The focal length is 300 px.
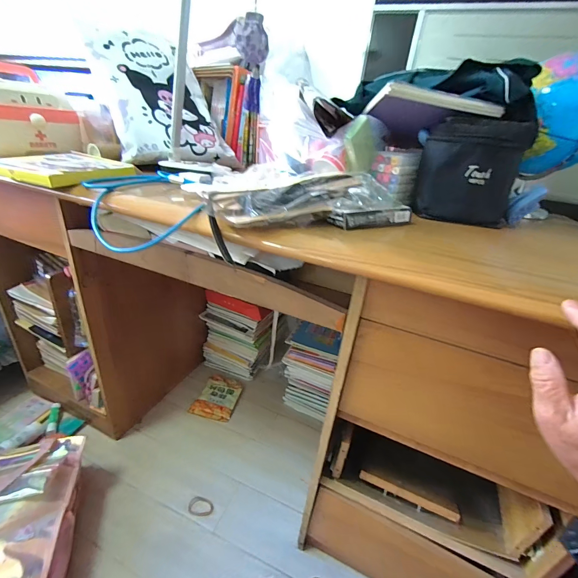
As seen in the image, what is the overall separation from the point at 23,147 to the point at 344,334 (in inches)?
31.25

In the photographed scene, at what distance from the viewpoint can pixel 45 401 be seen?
1008 millimetres

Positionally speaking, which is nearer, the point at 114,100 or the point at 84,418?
the point at 114,100

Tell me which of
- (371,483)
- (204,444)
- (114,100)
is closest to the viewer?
(371,483)

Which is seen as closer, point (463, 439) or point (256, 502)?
point (463, 439)

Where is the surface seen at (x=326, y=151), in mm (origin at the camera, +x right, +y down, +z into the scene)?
(70, -253, 555)

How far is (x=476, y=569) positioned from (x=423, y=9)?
4.014 feet

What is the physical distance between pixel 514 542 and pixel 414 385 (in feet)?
1.09

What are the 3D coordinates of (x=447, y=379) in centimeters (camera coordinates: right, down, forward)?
(22.0, 12.5, 41.7)

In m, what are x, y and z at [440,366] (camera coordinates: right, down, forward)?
(0.208, 0.107, 0.414)

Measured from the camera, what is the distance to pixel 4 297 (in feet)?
2.87

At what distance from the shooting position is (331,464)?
23.54 inches

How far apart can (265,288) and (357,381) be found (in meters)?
0.20

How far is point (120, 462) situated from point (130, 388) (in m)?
0.20

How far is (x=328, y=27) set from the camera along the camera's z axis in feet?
2.79

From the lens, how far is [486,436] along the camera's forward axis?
1.368 ft

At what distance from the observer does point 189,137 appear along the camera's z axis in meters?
0.75

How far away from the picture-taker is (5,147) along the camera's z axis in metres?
0.64

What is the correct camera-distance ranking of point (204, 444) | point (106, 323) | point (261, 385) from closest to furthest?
point (106, 323) < point (204, 444) < point (261, 385)

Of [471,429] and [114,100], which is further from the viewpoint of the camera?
[114,100]

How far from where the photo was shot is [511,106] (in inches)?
19.96

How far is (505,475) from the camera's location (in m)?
0.41

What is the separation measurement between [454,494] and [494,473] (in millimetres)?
256
